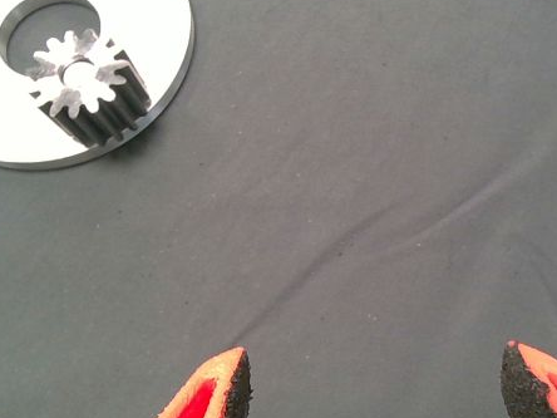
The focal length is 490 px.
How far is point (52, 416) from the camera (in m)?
0.18
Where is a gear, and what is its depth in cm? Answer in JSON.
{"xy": [88, 84], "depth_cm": 18.7}
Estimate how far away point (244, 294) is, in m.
0.20
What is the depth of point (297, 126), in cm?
21.6
